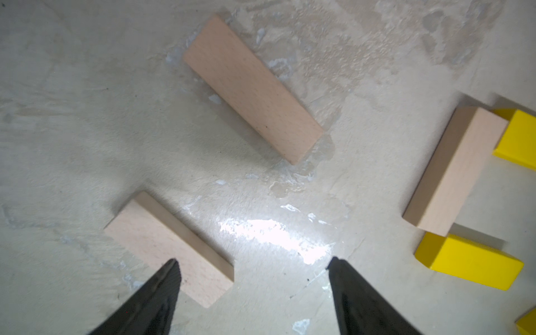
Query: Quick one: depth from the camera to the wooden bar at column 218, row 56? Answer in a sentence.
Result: The camera's distance to the wooden bar at column 218, row 56 comes out to 105 millimetres.
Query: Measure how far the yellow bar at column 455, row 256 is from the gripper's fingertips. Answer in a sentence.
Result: The gap from the gripper tips to the yellow bar at column 455, row 256 is around 171 millimetres.
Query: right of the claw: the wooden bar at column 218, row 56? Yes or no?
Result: No.
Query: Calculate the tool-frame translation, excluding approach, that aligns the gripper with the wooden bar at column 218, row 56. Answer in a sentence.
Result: The sideways and vertical offset from the gripper's axis to the wooden bar at column 218, row 56 is 24 millimetres to the left and 90 millimetres up.
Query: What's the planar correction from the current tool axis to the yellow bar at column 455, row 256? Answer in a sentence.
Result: To center the yellow bar at column 455, row 256 on the tool axis, the gripper moves 160 millimetres to the right and 46 millimetres down.
